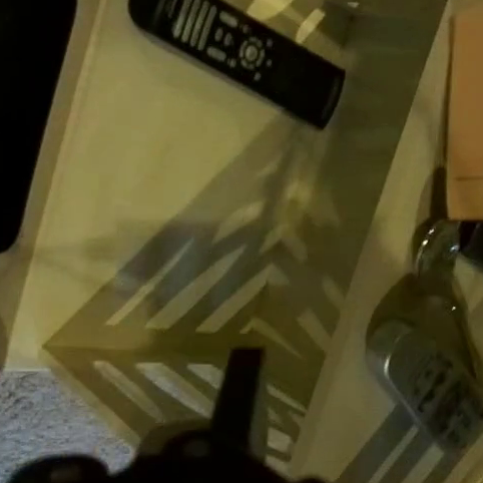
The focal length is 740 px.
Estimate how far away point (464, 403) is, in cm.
48.3
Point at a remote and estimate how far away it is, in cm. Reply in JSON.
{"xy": [232, 48], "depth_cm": 62.2}
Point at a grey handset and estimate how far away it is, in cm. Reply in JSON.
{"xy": [428, 382], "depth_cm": 43.7}
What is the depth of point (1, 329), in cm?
61.5
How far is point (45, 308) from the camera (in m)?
0.621
